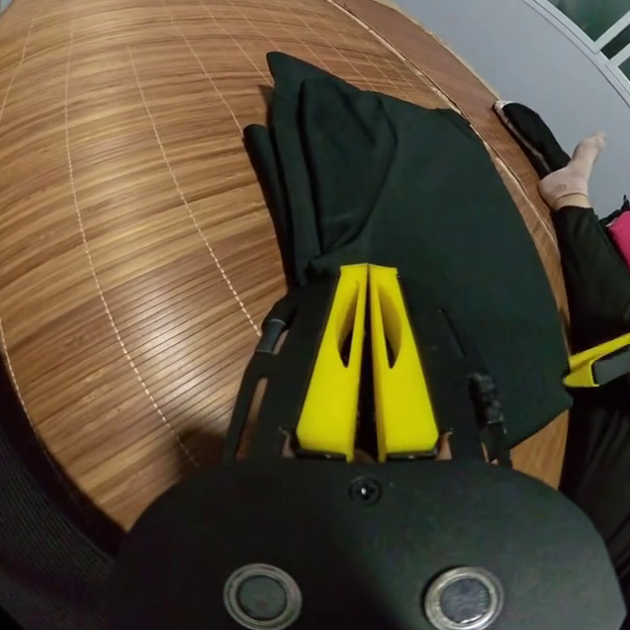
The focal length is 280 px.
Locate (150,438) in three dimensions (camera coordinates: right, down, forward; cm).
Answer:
(-9.6, 7.2, 14.1)

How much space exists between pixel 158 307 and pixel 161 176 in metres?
0.11

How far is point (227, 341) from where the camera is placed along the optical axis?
0.17m

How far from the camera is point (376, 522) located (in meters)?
0.05

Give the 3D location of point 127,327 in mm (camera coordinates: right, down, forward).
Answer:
(-115, 11, 153)

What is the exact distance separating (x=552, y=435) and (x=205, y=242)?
1.472 ft

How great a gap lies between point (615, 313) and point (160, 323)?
63.0cm

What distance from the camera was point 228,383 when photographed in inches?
6.62

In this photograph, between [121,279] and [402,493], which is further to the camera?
[121,279]

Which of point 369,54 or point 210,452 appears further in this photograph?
point 369,54

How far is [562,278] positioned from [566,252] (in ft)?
0.26

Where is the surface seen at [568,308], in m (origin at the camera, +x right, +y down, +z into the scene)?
(0.479, 0.004, 0.390)

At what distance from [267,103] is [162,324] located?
0.834ft

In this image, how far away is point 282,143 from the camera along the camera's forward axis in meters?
0.21

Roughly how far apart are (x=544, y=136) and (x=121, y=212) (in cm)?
114.1

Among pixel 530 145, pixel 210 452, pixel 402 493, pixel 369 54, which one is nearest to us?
pixel 402 493

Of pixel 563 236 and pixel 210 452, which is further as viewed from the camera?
pixel 563 236

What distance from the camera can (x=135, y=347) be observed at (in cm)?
15.3

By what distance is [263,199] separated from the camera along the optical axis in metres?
0.22

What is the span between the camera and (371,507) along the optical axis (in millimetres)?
49

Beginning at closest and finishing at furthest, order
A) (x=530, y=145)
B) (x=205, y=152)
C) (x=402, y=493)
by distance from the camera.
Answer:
(x=402, y=493)
(x=205, y=152)
(x=530, y=145)

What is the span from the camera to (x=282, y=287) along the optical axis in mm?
200

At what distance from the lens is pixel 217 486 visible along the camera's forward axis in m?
0.06
